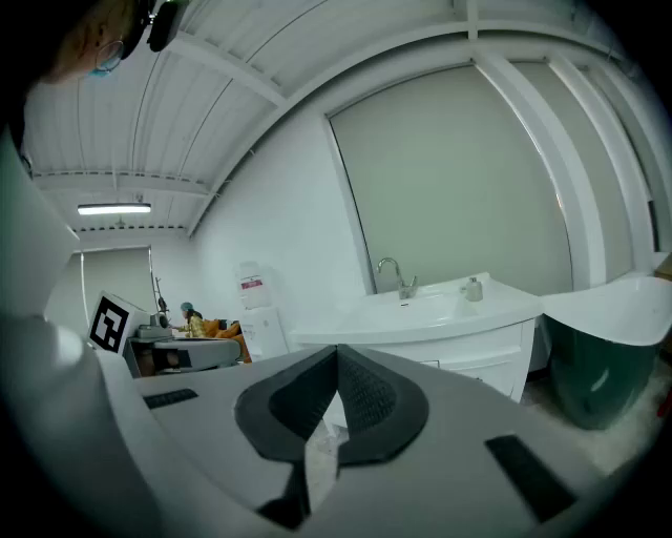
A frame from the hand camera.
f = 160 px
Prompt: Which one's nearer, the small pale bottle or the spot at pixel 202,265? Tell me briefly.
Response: The small pale bottle, by the look of it.

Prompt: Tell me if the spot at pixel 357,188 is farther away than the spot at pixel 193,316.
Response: no

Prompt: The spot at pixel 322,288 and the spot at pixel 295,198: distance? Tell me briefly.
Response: ~0.82 metres

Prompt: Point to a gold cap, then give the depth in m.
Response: There isn't a gold cap in this view.

